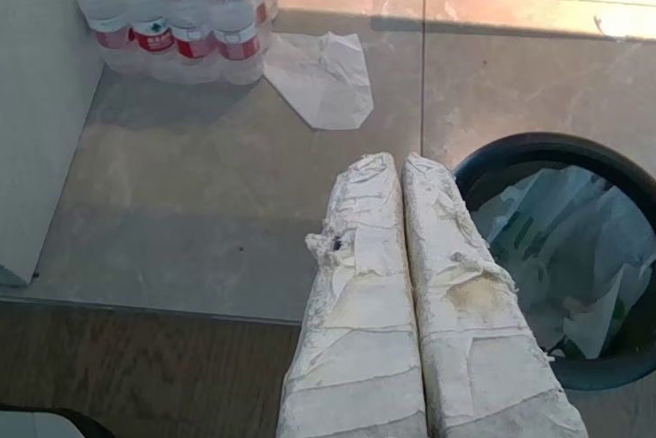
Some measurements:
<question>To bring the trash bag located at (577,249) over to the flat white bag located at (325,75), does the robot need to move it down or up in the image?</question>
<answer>up</answer>
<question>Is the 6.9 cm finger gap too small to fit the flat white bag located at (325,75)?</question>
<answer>Yep.</answer>
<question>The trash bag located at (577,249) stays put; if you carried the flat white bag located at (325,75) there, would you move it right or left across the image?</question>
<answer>right</answer>
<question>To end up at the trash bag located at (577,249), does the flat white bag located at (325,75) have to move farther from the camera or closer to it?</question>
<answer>closer</answer>
